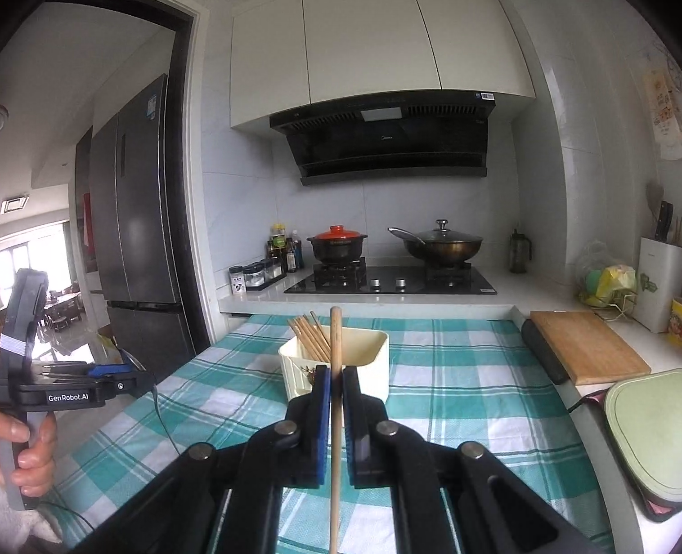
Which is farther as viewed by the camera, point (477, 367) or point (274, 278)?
point (274, 278)

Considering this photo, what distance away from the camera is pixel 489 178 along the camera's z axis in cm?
114.1

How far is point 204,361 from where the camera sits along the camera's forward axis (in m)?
0.64

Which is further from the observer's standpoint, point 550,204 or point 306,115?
point 306,115

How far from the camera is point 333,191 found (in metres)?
1.38

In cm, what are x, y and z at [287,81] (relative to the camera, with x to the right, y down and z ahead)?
(-21.1, -81.7, 91.9)

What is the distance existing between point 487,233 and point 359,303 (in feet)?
2.65

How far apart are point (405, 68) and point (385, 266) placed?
2.989 feet

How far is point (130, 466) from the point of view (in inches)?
10.68

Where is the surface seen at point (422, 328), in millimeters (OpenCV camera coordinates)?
(229, 141, 745)

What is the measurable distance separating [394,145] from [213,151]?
2.483 ft

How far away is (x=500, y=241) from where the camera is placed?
1.19 meters

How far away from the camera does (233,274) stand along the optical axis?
1.02m

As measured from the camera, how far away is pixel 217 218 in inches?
39.45

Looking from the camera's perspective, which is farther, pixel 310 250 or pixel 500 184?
pixel 310 250

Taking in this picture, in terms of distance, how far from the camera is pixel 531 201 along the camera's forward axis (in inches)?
38.04

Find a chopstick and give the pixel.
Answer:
[335, 393]

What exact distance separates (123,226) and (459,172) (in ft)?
5.29
